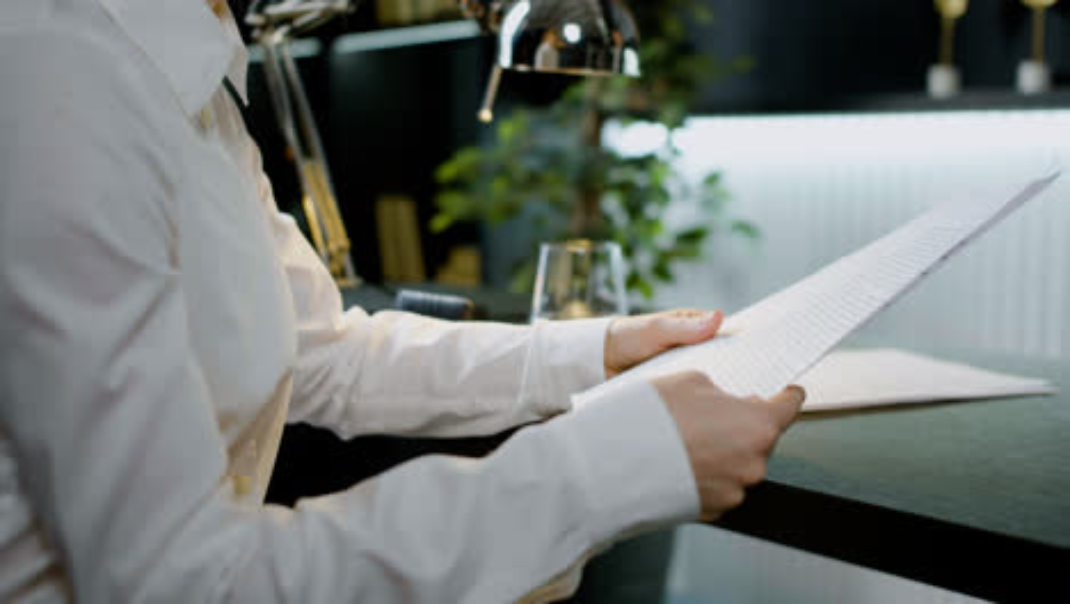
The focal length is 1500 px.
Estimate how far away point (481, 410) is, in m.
0.991
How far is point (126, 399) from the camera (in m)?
0.709
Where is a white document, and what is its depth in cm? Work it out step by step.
Position in the image: (826, 300)
Edge pixels: (579, 401), (1055, 177)
Size in the image = √((1055 − 579)² + (401 − 177)²) = 526 px
Physical size ≈ 29.5 cm
Depth = focal length × physical size / size in the image = 1500 × 29.5 / 526 = 84.1 cm
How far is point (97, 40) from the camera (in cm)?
73.6
